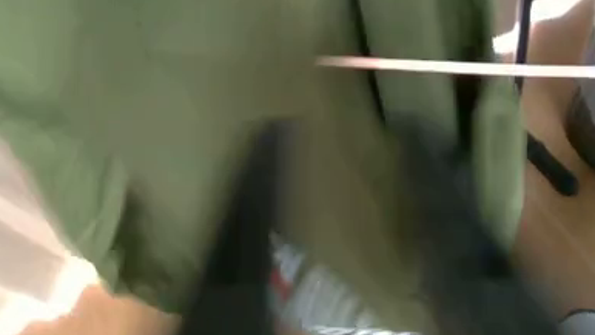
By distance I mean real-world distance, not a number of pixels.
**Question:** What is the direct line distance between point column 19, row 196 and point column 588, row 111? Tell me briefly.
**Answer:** 119.4 centimeters

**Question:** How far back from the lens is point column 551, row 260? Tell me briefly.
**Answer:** It's 103.4 centimeters away.

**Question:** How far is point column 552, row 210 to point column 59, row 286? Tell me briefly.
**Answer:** It's about 124.2 centimeters.

